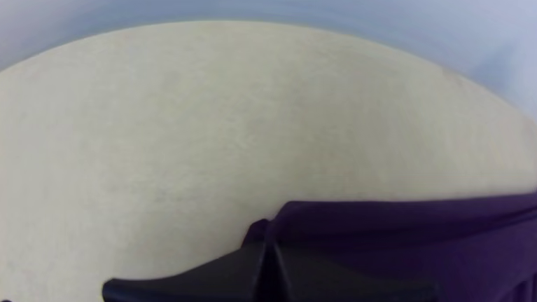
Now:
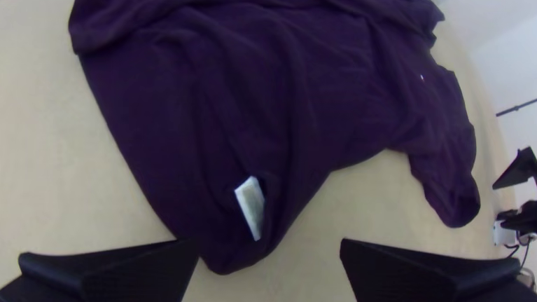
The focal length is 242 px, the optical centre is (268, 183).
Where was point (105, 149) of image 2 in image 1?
out of view
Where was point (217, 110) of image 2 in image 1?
out of view
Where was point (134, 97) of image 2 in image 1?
out of view
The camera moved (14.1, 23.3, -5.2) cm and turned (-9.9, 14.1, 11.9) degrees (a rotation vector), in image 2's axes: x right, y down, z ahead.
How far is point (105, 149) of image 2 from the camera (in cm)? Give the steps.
In image 1: out of view, so can't triangulate
Estimated depth ~ 15.1 cm
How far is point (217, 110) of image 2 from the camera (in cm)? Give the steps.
In image 1: out of view, so can't triangulate
Estimated depth ~ 17.8 cm
